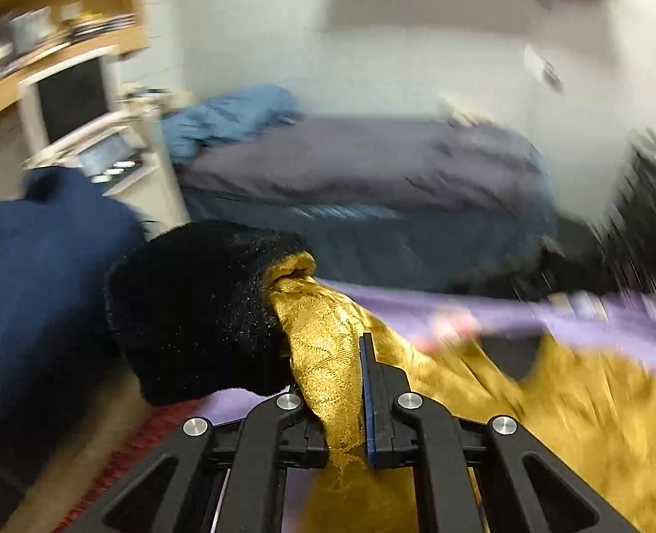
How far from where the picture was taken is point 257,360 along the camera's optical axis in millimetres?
113

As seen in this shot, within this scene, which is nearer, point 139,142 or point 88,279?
point 88,279

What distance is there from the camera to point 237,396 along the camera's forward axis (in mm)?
318

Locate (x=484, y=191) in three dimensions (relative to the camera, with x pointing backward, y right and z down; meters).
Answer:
(-0.680, 0.391, -0.190)

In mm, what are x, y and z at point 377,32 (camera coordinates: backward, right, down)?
(-1108, 208, -1092)

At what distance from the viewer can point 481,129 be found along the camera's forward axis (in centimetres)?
85.5

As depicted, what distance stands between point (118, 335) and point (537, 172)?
3.041 feet

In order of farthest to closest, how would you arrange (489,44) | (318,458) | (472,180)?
(489,44) > (472,180) > (318,458)

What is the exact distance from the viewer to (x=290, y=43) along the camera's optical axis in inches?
52.28

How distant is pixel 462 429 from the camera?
6.9 cm

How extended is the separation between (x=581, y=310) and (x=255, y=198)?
41.21 inches

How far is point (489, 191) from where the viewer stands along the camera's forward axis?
675 millimetres

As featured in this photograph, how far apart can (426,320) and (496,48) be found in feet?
4.034

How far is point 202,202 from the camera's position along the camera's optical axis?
4.193ft

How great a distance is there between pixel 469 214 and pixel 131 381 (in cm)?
80.3

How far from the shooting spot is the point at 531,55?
2.691 ft

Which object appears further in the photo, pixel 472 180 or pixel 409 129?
pixel 409 129

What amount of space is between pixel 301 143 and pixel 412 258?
59.4 cm

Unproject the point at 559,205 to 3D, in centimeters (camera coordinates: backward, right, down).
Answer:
(-110.7, 107.2, -28.4)

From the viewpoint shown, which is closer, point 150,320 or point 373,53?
point 150,320

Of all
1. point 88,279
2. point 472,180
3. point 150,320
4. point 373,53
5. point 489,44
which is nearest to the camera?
point 150,320

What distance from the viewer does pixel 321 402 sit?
82 mm

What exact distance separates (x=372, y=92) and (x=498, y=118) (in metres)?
0.612
